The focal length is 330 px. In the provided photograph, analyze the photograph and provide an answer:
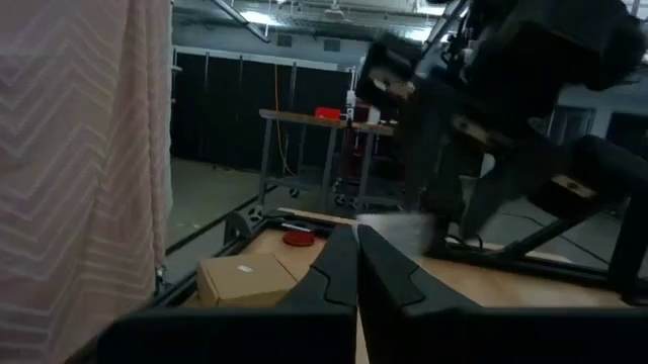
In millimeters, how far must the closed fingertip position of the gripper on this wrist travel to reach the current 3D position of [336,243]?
20

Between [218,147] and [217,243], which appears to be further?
[218,147]

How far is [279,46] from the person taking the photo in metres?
5.207

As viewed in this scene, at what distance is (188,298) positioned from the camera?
416mm

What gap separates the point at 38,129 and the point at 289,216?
2.225 ft

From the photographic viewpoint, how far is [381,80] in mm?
230

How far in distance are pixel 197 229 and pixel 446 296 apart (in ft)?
9.106

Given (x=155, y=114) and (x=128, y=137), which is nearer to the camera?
(x=128, y=137)

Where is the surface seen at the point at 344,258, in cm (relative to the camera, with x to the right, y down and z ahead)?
(0.5, 1.8, 8.0)

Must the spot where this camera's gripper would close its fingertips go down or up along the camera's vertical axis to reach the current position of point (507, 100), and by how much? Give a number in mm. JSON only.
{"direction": "up", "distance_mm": 73}

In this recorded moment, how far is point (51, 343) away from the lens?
910 mm

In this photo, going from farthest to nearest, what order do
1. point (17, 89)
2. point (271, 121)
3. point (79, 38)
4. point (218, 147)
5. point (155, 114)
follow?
point (218, 147) → point (271, 121) → point (155, 114) → point (79, 38) → point (17, 89)

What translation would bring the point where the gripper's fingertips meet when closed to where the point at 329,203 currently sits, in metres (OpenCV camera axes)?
(0.029, 0.189, 3.501)

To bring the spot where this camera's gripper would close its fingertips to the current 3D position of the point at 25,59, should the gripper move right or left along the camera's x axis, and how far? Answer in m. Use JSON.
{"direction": "left", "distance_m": 0.720}

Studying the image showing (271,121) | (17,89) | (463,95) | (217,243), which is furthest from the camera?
(271,121)

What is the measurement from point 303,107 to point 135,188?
12.247 feet

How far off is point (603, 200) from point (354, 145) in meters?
3.085

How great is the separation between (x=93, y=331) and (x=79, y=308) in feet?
0.388

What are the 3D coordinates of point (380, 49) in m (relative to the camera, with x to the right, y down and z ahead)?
(0.036, -0.091, 0.218)

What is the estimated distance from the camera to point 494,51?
20.2 cm

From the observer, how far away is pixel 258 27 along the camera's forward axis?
520.9cm

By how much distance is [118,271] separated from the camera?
1134 mm

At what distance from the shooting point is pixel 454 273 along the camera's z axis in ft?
2.042

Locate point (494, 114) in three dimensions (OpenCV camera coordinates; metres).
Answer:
(0.107, -0.045, 0.207)

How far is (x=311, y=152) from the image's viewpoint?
3761mm

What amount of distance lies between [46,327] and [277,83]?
14.101 ft

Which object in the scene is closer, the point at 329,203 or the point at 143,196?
the point at 143,196
